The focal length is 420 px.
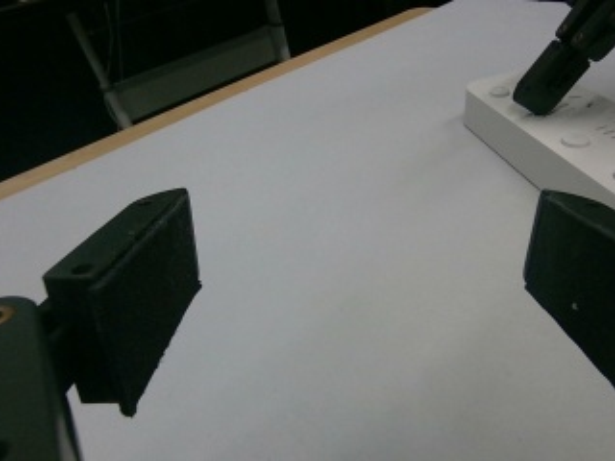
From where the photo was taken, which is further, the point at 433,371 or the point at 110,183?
the point at 110,183

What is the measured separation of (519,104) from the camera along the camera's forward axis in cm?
27.0

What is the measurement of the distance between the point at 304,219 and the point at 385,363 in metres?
0.125

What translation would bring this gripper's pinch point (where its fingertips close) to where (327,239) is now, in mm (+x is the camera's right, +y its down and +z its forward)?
(-4, 3, 156)

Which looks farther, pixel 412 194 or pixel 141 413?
pixel 412 194

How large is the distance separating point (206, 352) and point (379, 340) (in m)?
0.089

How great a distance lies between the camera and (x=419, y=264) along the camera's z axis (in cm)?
23.3

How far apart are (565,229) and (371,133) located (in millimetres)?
287

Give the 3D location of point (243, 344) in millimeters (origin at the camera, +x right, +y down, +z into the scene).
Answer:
(-33, 59, 216)

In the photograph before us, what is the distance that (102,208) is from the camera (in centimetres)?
35.9

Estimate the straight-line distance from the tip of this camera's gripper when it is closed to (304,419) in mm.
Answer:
105

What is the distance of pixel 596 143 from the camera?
0.764 ft

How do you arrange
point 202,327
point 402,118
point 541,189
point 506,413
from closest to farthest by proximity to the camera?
point 506,413 < point 202,327 < point 541,189 < point 402,118

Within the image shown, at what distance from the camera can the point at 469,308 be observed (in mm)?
202

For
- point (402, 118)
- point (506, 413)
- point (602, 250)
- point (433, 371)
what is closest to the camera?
point (602, 250)

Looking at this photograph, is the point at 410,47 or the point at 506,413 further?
the point at 410,47

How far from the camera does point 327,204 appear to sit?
0.966ft

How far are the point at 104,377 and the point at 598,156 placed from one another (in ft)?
0.845

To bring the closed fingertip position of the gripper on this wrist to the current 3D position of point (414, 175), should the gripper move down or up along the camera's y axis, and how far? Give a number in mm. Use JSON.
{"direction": "up", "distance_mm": 42}

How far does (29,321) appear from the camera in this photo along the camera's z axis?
64mm

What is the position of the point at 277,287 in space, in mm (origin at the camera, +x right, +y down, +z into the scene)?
(-17, 33, 243)

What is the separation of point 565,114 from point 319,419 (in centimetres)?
24.4

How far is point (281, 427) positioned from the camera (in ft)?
0.585

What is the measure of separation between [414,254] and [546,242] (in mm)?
144

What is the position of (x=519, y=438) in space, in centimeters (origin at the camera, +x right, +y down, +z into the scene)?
(8.1, 7.9, 15.3)

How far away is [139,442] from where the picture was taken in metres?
0.187

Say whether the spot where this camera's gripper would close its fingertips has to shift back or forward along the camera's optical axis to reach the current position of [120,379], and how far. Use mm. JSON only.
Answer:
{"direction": "back", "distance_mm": 40}
